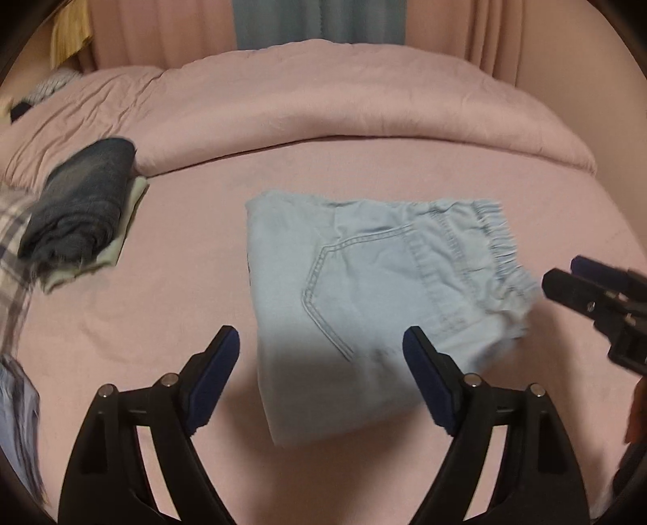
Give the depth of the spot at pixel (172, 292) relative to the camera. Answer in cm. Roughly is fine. Roughly 21 centimeters.
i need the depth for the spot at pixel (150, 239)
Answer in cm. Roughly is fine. Close to 26 centimeters.
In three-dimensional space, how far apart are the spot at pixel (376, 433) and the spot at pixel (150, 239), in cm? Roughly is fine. I'd say 32 centimeters.
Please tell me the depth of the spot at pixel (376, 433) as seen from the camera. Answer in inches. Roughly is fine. It's about 5 inches away.
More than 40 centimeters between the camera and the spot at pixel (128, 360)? No.
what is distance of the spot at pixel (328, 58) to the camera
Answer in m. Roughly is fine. It's about 0.53 meters away.
